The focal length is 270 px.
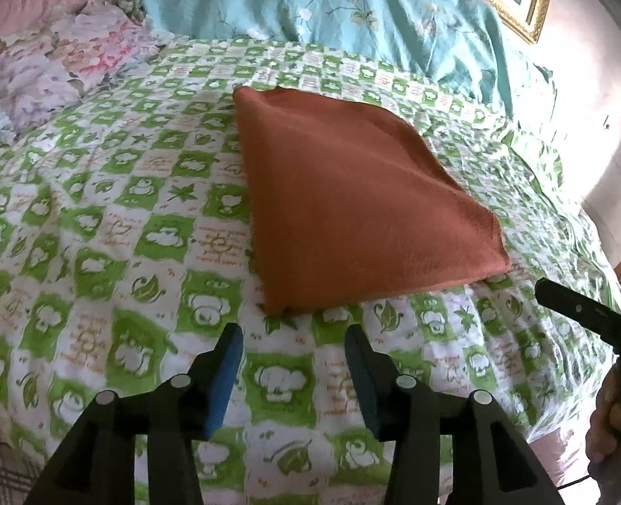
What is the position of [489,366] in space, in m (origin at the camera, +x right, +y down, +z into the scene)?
(0.160, 0.098, 0.184)

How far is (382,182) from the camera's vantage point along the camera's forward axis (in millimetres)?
228

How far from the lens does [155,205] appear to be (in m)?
0.200

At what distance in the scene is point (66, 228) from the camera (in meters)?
0.145

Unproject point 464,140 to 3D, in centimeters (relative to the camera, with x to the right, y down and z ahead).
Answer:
(34.7, -25.2, 49.7)

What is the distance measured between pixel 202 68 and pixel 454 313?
569 mm

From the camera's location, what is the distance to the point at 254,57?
448mm

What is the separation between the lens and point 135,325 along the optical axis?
0.417 ft

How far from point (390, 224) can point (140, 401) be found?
0.191m

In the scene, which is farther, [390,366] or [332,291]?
[332,291]

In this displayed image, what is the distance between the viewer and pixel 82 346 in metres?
0.112

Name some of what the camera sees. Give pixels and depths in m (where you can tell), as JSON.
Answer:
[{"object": "rust-orange cloth", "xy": [355, 211], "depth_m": 0.200}, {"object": "bed", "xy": [81, 238], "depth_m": 0.150}, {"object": "teal floral duvet", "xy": [342, 17]}, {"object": "pale floral pillow", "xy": [46, 68]}]

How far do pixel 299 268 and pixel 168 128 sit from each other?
0.873ft

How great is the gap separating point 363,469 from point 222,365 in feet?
0.364

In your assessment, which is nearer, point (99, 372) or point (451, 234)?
point (99, 372)

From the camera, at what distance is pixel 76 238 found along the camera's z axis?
145 mm

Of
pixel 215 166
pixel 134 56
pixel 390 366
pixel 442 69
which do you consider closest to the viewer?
pixel 390 366

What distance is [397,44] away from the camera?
0.490 meters
